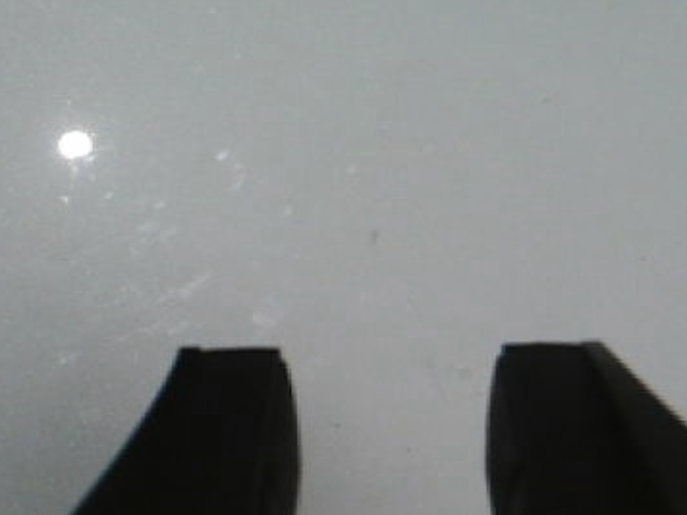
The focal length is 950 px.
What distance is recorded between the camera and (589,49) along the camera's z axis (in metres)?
0.42

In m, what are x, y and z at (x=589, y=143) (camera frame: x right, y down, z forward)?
(0.104, -0.048, 0.398)

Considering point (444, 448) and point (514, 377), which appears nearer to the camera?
point (514, 377)

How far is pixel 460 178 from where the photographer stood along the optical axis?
38.3 cm

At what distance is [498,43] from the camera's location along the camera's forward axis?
0.42 m

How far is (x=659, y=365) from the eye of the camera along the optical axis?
0.36 meters

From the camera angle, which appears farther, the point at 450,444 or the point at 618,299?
the point at 618,299

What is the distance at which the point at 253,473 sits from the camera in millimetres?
88

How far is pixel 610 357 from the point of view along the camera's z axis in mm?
114

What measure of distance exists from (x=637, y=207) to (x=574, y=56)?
0.08 m

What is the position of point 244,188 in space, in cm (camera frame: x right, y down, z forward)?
(-3.9, -2.7, 36.9)

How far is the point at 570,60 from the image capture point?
417mm

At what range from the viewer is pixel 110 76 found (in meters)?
0.39

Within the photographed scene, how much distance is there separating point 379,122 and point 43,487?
185 millimetres

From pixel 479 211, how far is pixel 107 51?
167 millimetres

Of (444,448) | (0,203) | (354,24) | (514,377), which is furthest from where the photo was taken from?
(354,24)

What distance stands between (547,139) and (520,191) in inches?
1.19

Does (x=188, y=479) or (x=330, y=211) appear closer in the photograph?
(x=188, y=479)

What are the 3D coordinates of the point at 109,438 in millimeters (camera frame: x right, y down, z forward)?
(-76, 59, 322)

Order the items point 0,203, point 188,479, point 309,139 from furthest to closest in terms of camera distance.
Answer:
point 309,139
point 0,203
point 188,479

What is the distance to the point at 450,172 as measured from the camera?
0.38 meters

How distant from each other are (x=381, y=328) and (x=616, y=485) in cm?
25.9
